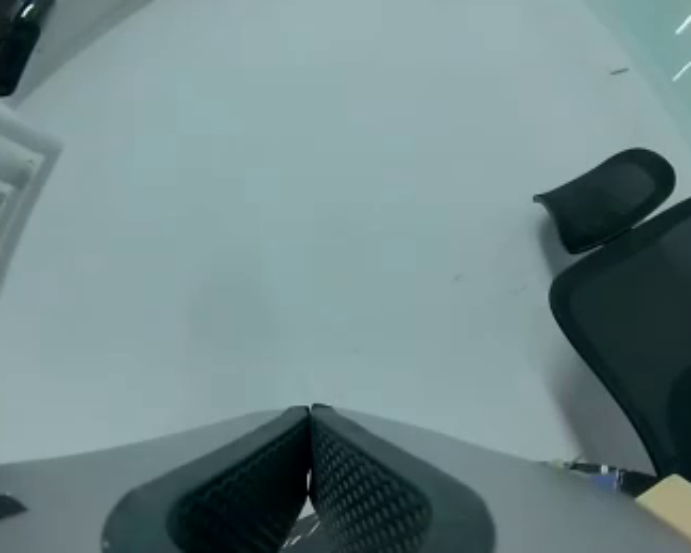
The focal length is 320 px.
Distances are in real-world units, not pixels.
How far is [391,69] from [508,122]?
1.128ft

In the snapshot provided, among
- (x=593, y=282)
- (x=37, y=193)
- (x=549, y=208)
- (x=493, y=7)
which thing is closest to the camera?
(x=593, y=282)

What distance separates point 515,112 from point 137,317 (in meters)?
1.153

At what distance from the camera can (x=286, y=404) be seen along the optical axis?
72.6 centimetres

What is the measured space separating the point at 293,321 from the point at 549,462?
2.276 ft

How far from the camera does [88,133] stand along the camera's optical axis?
87.3 centimetres

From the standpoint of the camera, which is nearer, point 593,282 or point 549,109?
point 593,282

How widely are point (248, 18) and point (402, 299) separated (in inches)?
39.95

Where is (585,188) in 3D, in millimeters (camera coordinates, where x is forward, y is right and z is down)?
(589, 510, -172)

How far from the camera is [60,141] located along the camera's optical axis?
888 millimetres

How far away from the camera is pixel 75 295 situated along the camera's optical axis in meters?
0.817

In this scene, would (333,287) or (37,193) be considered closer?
(333,287)

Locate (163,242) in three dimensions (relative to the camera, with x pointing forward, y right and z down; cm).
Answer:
(79.8, -49.7, -8.7)

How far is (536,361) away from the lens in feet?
2.244

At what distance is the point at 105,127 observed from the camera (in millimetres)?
866

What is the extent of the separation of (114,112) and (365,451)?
4.187ft

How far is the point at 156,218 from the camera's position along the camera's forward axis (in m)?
0.806

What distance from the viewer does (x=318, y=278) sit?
74.8 centimetres

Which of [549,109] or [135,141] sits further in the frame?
[135,141]

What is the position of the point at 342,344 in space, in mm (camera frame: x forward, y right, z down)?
(730, -6, 155)

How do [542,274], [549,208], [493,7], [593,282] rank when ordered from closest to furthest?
1. [593,282]
2. [549,208]
3. [542,274]
4. [493,7]

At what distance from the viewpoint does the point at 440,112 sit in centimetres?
75.4

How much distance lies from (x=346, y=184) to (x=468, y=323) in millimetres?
428
